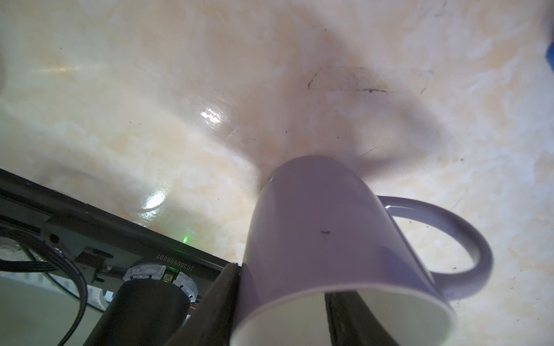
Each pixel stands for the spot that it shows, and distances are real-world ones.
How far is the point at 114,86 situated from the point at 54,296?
0.788 feet

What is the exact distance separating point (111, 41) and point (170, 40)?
3.0 cm

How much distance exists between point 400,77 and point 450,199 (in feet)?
0.352

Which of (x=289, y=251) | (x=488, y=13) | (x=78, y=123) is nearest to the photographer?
(x=289, y=251)

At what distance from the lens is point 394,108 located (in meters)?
0.118

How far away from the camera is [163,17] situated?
95 mm

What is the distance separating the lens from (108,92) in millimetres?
111

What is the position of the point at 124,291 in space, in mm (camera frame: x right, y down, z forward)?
(-115, 87, 145)

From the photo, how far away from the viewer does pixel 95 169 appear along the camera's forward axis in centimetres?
13.4

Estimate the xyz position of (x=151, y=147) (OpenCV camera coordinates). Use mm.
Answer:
(-84, -11, 127)

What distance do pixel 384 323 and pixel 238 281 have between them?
0.072m

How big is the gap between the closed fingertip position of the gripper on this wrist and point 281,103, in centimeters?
8.9

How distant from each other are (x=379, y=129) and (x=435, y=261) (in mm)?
158

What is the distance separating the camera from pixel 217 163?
134 millimetres

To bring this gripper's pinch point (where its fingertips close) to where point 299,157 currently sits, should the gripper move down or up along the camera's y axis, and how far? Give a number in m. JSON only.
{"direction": "up", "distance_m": 0.057}

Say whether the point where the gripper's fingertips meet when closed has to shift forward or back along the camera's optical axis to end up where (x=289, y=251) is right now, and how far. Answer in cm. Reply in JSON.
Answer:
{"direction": "back", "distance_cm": 3.1}

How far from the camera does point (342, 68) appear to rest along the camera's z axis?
107 millimetres

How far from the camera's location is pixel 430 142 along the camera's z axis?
130mm

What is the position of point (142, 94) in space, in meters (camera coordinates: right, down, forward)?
(-0.078, -0.039, 0.111)

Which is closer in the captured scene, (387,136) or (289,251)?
(289,251)

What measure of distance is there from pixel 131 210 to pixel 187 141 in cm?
7.9

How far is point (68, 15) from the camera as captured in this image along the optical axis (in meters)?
0.094

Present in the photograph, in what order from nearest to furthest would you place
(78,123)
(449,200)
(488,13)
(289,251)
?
(289,251)
(488,13)
(78,123)
(449,200)

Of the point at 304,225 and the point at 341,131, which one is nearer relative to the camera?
the point at 304,225

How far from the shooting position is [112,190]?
142 mm

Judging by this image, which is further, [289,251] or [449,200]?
[449,200]

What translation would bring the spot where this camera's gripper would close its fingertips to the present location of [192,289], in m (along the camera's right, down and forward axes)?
(-0.069, 0.041, 0.061)
